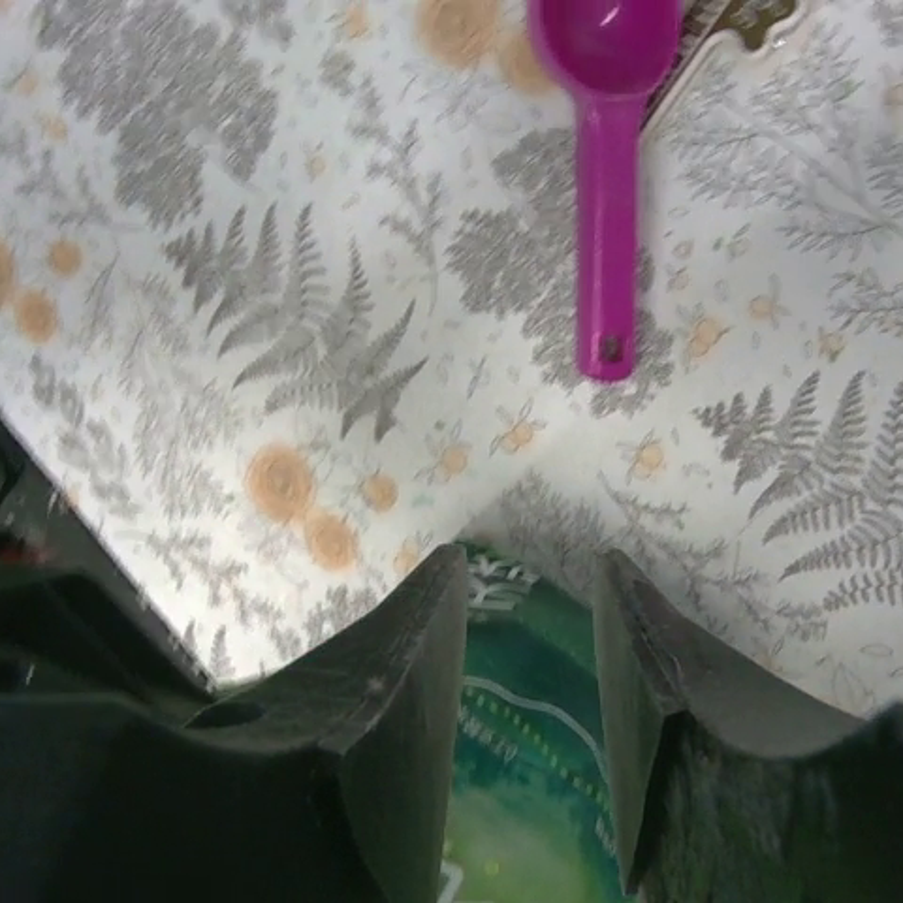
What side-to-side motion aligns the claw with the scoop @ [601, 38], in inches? right 1.1 inches
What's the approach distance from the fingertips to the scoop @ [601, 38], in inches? 10.0 inches
